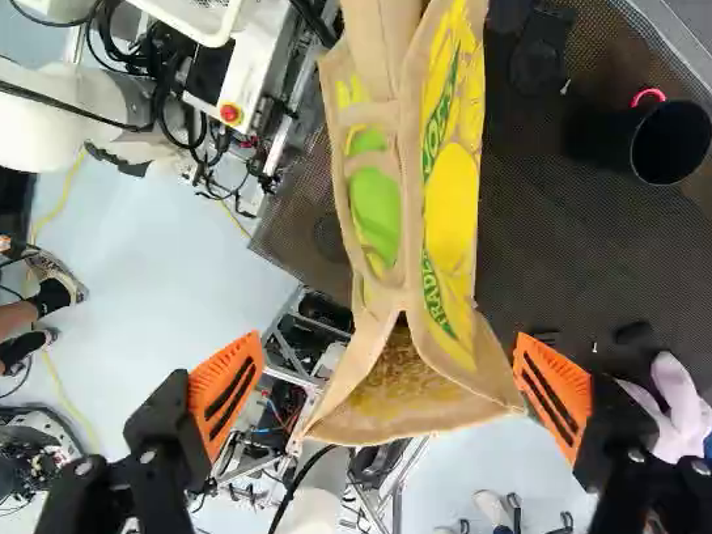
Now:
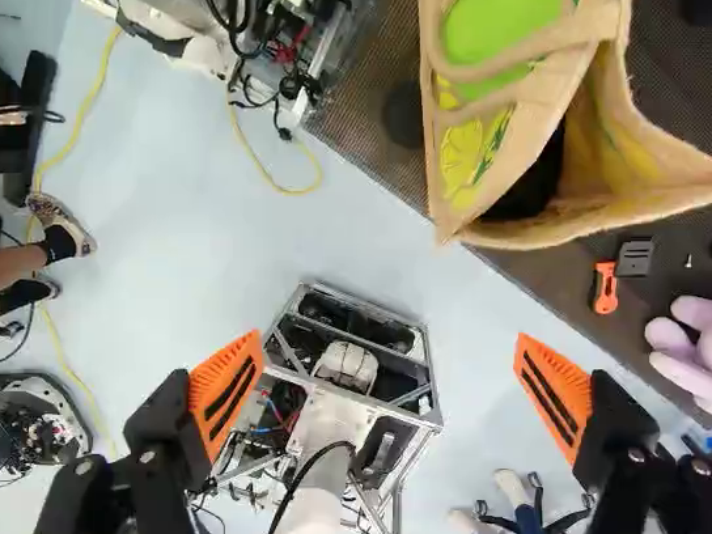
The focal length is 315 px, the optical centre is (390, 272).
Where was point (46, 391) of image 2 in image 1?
[47, 425]
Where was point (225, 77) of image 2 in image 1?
[189, 177]
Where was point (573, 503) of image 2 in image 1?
[551, 522]
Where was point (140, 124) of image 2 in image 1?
[124, 187]
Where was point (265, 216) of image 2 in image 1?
[243, 266]
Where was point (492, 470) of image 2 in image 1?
[473, 491]
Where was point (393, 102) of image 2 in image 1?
[321, 228]
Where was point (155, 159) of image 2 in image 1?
[139, 217]
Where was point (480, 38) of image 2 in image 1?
[370, 212]
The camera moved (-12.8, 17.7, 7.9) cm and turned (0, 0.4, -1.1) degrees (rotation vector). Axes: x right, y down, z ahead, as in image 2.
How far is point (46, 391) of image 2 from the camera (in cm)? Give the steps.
In image 1: (47, 425)
Lens distortion: too large to triangulate
Depth: about 147.4 cm
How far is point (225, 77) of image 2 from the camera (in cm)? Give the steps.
In image 1: (189, 177)
Lens distortion: small
With the camera's turn undone = (189, 177) rotated by (0, -0.4, 1.1) degrees = (188, 173)
Shift in y = 173 - 77 = 96 px
Pixels from centre = 173 - 272 = -99 px
Depth = (focal length * move down - pixels from centre * move ahead) / shift = (315 * 17.7 - (-99) * 7.9) / 96 = (5575.5 - (-782.1)) / 96 = 6357.6 / 96 = 66.2 cm
